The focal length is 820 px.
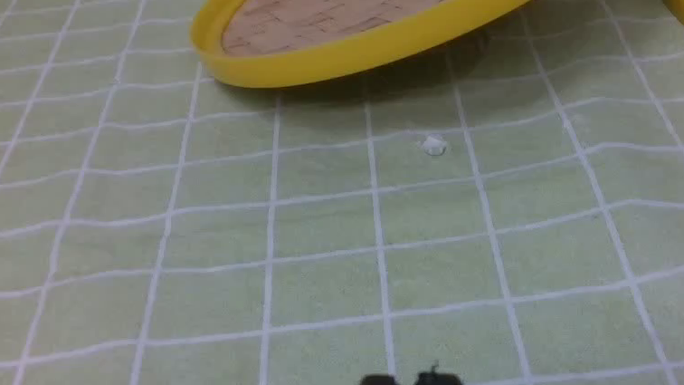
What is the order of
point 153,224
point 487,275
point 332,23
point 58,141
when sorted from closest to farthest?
point 487,275 < point 153,224 < point 58,141 < point 332,23

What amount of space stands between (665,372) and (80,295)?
23.3 centimetres

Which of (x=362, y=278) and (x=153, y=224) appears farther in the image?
(x=153, y=224)

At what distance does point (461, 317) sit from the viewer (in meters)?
0.308

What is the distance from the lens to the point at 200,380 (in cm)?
30.3

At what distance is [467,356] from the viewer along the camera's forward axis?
29.3cm

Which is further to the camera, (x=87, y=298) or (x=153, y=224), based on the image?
(x=153, y=224)

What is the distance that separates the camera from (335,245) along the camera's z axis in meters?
0.350

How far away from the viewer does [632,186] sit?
1.147ft

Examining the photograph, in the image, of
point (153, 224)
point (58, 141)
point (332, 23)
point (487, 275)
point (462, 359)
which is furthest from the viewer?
point (332, 23)

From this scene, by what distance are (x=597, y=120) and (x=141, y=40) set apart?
0.940 feet

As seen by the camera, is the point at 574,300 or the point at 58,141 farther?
the point at 58,141

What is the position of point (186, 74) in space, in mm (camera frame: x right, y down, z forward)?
(-89, -68, 483)

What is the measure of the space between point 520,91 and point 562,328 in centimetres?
16.1

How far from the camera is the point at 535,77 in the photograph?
42.9 cm

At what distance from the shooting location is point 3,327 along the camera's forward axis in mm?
340

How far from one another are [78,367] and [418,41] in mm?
193

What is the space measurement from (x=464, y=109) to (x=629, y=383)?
0.182 metres

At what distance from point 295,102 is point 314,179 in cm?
7.0

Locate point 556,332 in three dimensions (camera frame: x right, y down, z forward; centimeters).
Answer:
(7.9, 5.2, 29.5)

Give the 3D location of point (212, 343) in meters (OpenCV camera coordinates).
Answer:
(-0.050, 0.058, 0.317)

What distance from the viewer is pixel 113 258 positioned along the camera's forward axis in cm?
36.4

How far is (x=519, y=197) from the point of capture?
0.356 metres
